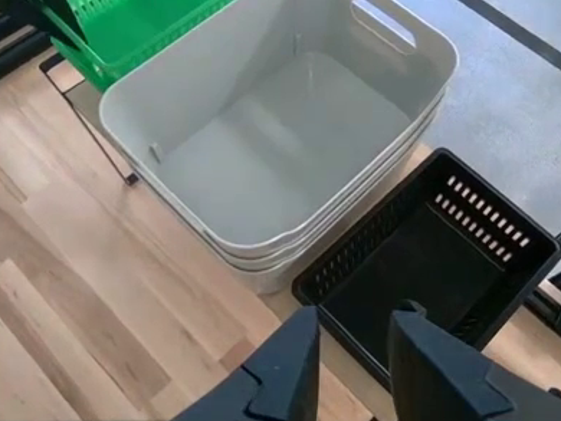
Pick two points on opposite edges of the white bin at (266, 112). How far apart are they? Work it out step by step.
True span ≈ 15.0 cm
Edges: (213, 16), (363, 184)
Span in the image = √((363 - 213)² + (184 - 16)²) = 225 px
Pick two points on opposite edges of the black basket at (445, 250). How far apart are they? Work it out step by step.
True span ≈ 11.2 cm
Edges: (369, 213), (492, 336)
Span in the image = √((492 - 369)² + (336 - 213)²) = 174 px
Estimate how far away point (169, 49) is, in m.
0.291
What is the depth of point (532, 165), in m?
1.515
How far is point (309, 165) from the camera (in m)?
0.355
